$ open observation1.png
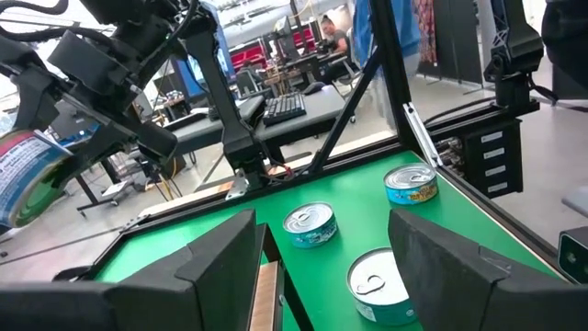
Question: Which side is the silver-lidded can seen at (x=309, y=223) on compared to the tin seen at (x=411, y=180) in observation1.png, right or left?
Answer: left

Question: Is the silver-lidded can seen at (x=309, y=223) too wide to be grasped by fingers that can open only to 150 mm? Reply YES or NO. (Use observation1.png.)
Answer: NO

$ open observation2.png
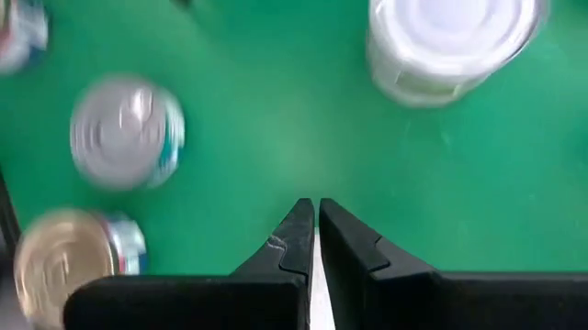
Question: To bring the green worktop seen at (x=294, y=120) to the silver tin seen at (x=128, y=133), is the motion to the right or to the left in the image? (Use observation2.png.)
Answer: left

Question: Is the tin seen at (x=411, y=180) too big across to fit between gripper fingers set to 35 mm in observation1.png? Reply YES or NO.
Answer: YES

